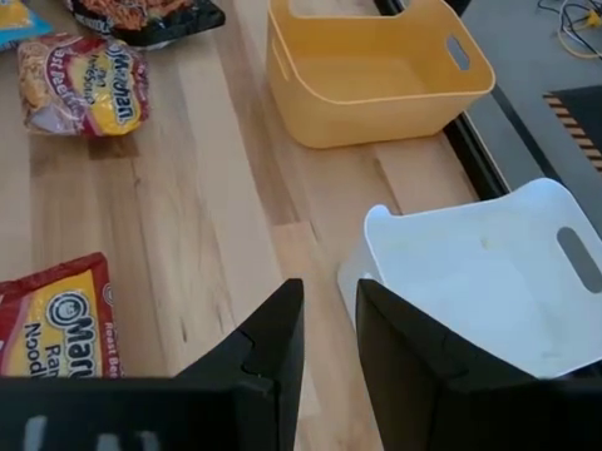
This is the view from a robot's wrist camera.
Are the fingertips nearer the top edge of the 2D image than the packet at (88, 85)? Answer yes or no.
No.
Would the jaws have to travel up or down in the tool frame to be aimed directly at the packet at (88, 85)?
Up.
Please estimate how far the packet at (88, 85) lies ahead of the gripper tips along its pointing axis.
0.238 metres.
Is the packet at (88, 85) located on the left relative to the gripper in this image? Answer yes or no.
Yes.
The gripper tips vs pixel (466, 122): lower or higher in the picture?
Lower.
